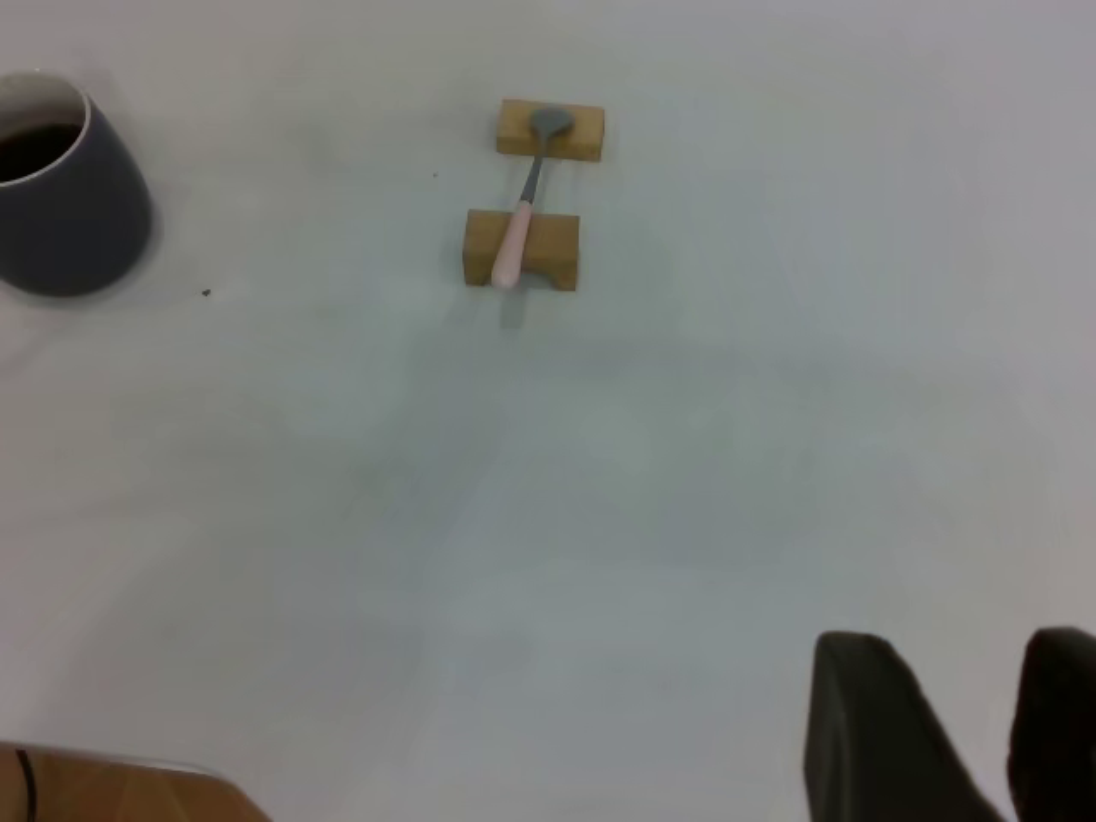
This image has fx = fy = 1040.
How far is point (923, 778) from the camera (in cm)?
8.9
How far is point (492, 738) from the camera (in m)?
0.44
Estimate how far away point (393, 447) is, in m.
0.51
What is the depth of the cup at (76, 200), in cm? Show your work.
Physical span ≈ 10.5 cm
Edge pixels: (76, 86), (76, 295)
Span in pixels = 295 − 86 = 209 px
Depth = focal length × physical span / span in pixels = 1040 × 10.5 / 209 = 52.2 cm
